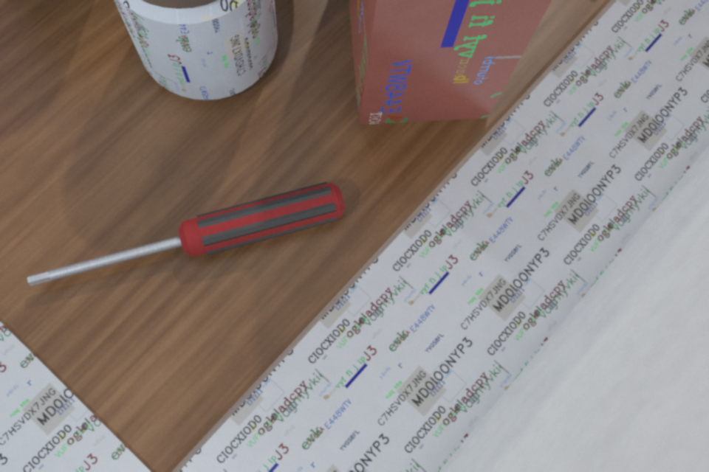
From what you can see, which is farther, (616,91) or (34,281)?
(616,91)

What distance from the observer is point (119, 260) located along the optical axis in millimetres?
348

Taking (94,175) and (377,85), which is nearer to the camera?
(377,85)

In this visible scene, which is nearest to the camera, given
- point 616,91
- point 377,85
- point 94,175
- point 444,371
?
point 377,85

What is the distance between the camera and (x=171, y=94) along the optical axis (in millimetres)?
384

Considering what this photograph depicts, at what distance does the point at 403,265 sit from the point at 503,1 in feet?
3.134

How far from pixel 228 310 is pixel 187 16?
137mm

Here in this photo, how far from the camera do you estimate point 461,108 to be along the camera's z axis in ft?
1.226

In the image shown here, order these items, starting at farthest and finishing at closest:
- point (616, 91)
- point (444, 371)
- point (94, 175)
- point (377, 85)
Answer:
point (616, 91)
point (444, 371)
point (94, 175)
point (377, 85)

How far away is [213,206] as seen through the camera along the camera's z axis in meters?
0.369

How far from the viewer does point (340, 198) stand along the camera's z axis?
35.6 centimetres

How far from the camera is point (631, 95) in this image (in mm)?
1330

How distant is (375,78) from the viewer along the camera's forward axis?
33.5 cm

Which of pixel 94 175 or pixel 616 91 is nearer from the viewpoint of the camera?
pixel 94 175

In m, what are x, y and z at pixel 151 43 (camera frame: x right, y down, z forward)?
(-0.091, -0.087, 0.331)

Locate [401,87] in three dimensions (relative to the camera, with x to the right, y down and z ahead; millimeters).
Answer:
(22, -70, 346)

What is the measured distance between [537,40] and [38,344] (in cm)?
30.0

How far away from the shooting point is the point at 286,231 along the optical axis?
35.7 cm

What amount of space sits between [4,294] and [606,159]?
3.721ft

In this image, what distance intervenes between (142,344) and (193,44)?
0.464 ft

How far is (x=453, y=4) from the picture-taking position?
0.281 meters

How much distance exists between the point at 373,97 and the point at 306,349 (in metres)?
0.868

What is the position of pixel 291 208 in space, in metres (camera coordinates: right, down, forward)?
(-0.030, -0.013, 0.352)
